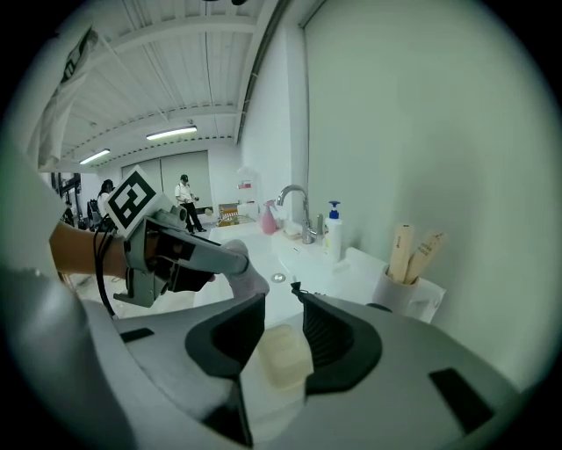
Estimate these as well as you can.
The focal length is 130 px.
**Does the spot at (371, 281) lie farther from the camera than the spot at (234, 109)? (Y/N)**
N.

**Now find how far the spot at (234, 109) is from the spot at (320, 309). Tell me briefly.**
About 351.3 centimeters, straight-line.

**If I'm looking through this camera, how far away is the spot at (329, 249)? Tell me briefly.**
Maybe 42.9 centimeters.

**Can you tell how far the spot at (221, 143) is from the camera? Tell me briefly.**
Somewhere near 385.1 centimeters.

**How much farther off is the spot at (226, 235) than the spot at (320, 309)? Tell me briefly.**
Just about 72.1 centimeters.

